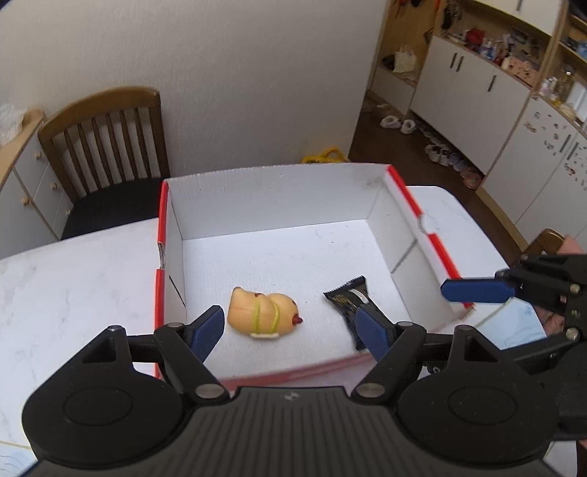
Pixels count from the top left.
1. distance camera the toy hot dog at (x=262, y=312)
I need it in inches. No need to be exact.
about 10 inches
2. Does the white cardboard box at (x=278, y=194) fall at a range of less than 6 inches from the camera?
no
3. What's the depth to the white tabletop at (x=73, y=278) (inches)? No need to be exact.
about 12 inches
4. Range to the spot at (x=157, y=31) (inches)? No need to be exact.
about 23 inches
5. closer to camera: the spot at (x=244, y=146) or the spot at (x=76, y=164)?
the spot at (x=76, y=164)
